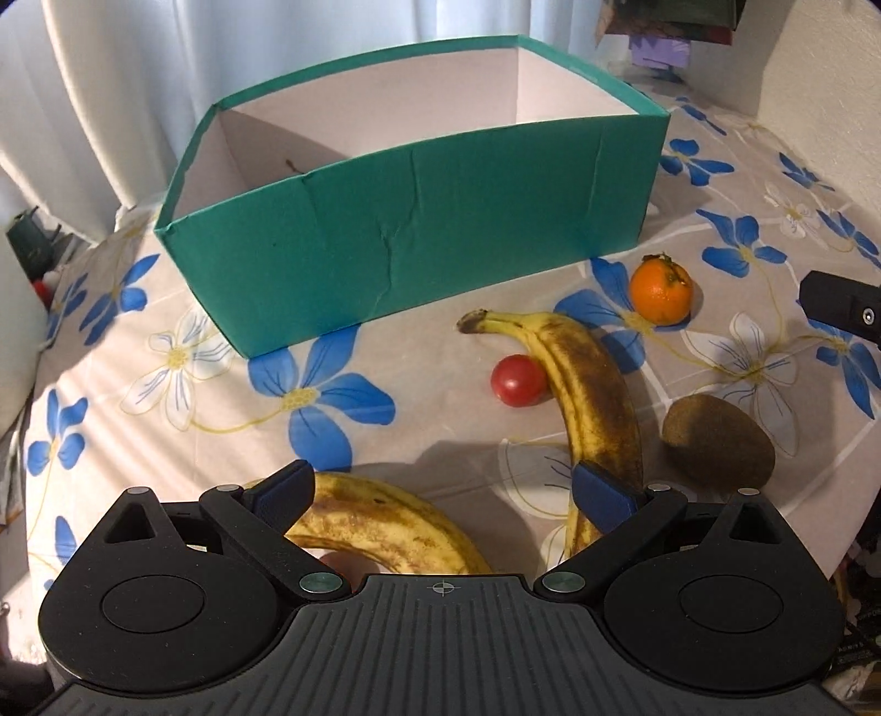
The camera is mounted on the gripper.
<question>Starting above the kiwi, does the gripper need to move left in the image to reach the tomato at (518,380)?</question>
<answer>yes</answer>
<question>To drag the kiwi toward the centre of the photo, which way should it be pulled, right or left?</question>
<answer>left</answer>
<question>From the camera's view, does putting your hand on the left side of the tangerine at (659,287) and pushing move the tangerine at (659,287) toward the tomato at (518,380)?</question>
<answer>no</answer>
